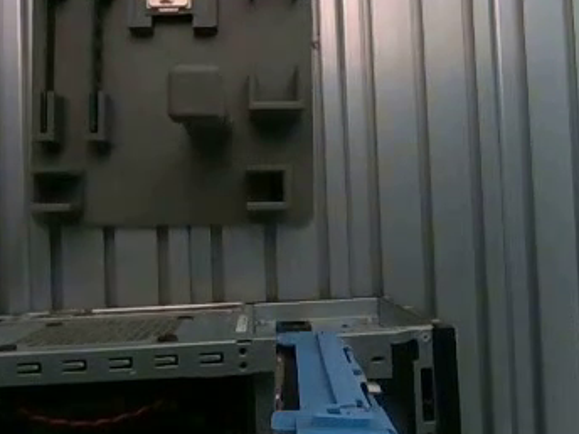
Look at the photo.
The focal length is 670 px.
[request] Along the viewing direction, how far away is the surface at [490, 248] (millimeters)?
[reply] 510 millimeters
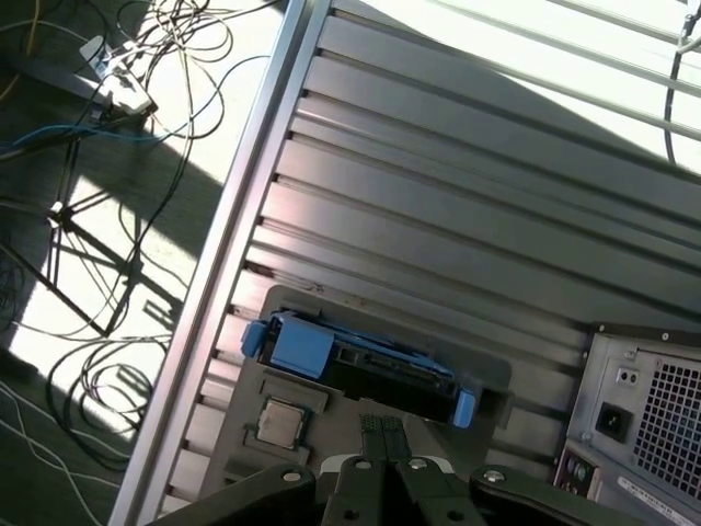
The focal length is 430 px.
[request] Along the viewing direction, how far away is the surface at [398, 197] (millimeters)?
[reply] 380 millimeters
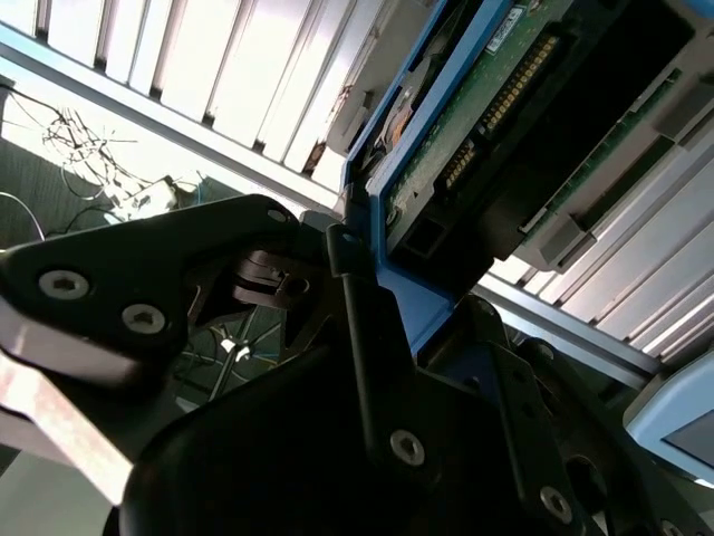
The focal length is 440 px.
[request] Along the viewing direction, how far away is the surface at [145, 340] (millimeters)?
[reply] 67 millimeters
